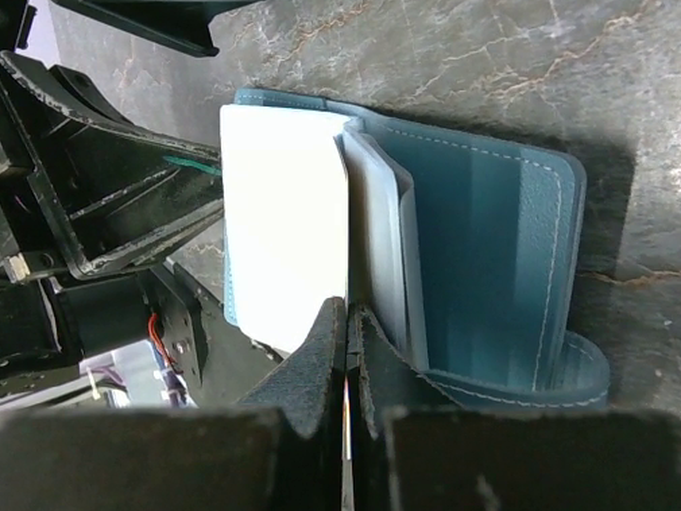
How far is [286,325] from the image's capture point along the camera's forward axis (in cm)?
19.8

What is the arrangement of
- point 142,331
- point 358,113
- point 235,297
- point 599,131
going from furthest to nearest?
point 142,331, point 235,297, point 358,113, point 599,131

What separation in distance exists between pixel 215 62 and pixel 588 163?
0.19m

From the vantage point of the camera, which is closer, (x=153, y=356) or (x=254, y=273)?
(x=254, y=273)

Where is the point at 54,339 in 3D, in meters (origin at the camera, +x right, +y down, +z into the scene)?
(-0.194, 0.057, 0.362)

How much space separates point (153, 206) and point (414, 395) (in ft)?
0.57

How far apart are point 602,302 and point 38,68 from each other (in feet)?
0.79

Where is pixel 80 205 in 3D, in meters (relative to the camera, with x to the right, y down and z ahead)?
(-0.108, -0.021, 0.221)

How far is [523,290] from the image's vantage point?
0.13 m

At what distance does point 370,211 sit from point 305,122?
49 millimetres

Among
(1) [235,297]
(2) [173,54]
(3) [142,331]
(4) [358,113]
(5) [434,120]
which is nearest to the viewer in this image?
(5) [434,120]

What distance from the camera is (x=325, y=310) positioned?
0.436 feet

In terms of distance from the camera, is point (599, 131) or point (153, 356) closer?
point (599, 131)

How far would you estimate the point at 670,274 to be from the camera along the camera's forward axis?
10.1cm

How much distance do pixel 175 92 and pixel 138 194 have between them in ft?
0.32

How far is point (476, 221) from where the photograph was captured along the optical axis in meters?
0.13

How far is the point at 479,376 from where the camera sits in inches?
5.56

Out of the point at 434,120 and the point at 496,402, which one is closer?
the point at 496,402

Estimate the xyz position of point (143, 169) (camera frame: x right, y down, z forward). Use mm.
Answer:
(-82, -36, 221)

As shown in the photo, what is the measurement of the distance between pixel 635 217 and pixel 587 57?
3.4 cm

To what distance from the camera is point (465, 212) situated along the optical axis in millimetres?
136

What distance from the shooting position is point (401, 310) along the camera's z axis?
5.24 inches

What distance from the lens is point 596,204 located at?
0.359ft
